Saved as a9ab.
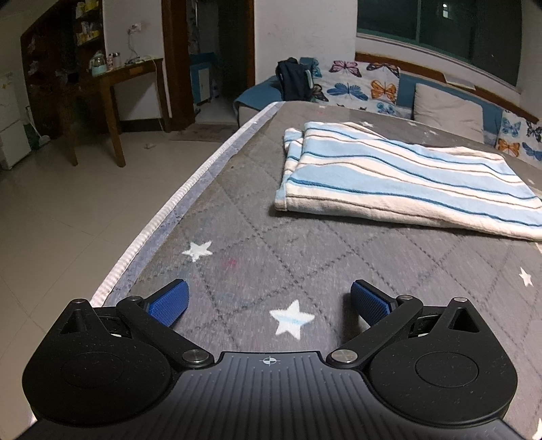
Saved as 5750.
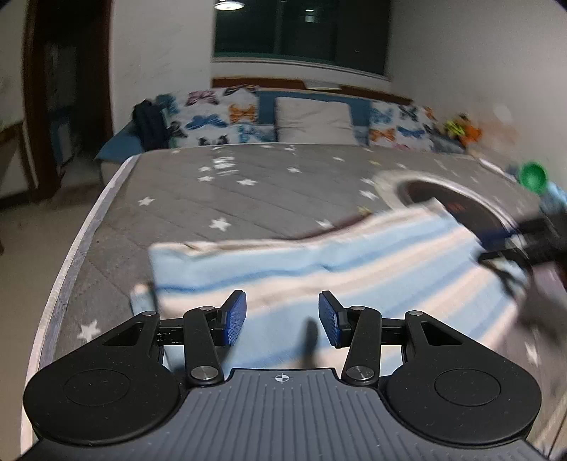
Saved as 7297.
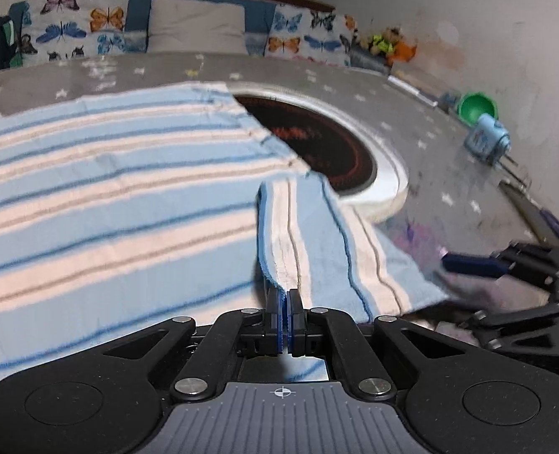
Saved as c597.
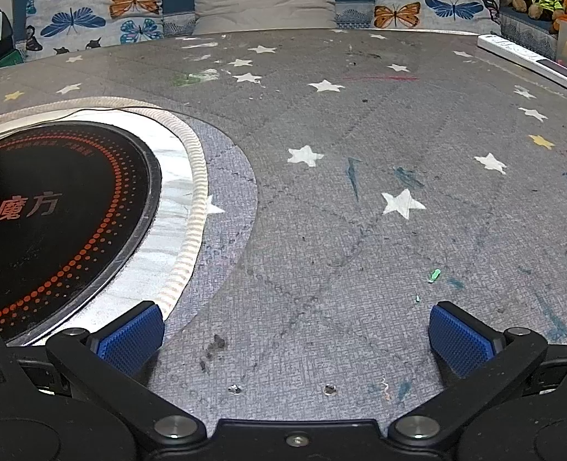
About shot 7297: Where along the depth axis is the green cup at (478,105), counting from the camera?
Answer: About 1493 millimeters.
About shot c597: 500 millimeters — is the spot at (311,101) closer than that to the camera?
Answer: Yep.
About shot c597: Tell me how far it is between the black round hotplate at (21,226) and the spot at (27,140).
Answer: About 118 millimeters.
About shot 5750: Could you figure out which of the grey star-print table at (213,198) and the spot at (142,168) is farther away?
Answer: The spot at (142,168).
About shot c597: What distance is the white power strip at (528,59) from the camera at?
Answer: About 425 millimeters.
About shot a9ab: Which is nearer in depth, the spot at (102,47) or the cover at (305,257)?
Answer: The cover at (305,257).
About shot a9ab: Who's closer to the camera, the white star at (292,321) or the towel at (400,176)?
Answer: The white star.
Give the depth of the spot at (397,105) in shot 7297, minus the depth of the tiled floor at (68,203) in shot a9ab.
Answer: -807 millimeters.
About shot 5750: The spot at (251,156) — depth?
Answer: About 508 millimeters.
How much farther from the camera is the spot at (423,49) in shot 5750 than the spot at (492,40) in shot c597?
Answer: 1482 millimeters.
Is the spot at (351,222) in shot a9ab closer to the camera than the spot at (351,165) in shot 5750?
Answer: Yep.
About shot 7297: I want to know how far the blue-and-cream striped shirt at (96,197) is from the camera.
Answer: About 193 millimeters.
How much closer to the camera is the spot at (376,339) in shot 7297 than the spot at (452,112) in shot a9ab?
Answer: 1225 millimeters.
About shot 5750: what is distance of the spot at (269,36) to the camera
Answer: About 2135 millimeters.
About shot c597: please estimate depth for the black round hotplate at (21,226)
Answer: About 205 millimeters.
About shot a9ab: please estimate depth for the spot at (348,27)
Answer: About 1409 millimeters.
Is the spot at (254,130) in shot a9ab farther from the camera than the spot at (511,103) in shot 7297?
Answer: Nope.
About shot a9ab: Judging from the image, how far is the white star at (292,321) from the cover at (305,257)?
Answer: About 52 millimeters.
